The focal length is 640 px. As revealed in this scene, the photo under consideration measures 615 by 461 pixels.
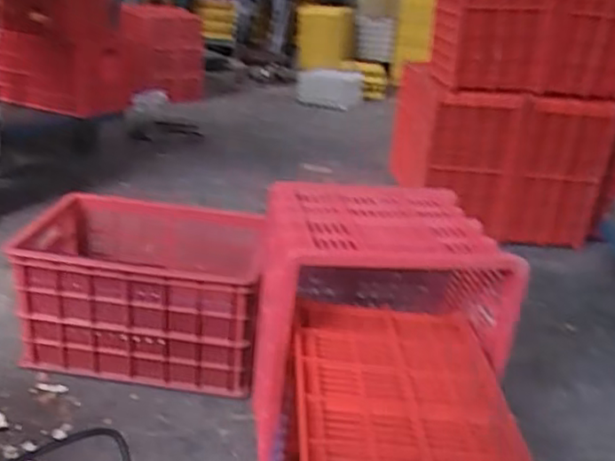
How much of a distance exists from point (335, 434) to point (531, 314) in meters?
1.044

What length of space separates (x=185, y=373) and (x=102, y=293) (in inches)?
8.79

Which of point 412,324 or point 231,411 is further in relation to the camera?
point 231,411

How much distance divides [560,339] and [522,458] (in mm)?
918

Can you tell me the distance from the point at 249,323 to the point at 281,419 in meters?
0.303

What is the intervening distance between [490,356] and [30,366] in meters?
0.875

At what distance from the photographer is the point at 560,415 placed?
1.246m

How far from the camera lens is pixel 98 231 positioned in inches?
58.07

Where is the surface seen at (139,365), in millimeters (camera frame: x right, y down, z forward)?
(-327, 264, 1236)

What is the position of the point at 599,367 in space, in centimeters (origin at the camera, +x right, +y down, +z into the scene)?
(64.6, 30.5, 144.1)

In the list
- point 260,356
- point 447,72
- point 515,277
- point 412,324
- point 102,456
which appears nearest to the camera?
point 515,277

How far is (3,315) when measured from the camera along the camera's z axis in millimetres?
1586

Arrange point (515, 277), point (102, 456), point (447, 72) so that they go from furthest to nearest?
point (447, 72)
point (102, 456)
point (515, 277)

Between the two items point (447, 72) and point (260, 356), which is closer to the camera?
point (260, 356)

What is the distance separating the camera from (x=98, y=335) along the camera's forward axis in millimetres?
1223

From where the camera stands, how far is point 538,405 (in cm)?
127.1

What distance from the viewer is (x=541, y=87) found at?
73.89 inches

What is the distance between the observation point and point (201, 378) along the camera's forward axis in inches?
48.66

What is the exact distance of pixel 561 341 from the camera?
156.0cm

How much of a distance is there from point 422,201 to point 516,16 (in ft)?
3.389

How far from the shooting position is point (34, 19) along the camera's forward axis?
2368 millimetres

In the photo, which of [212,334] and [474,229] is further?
[212,334]

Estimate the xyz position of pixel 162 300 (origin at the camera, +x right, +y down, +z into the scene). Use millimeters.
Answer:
(-266, 128, 1168)
